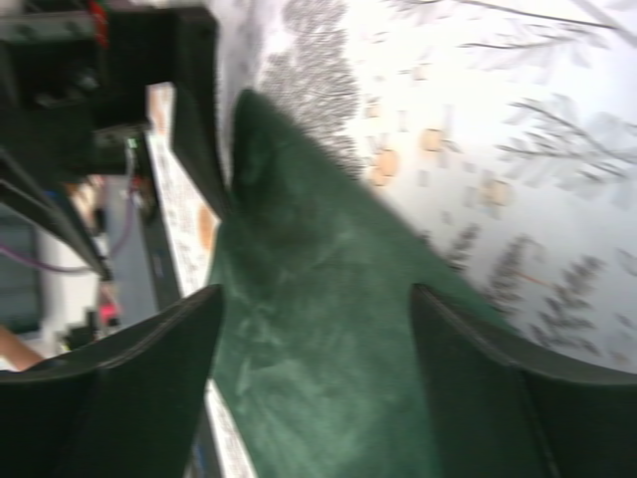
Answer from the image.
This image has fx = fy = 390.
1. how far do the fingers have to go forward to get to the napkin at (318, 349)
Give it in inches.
approx. 0.5 inches
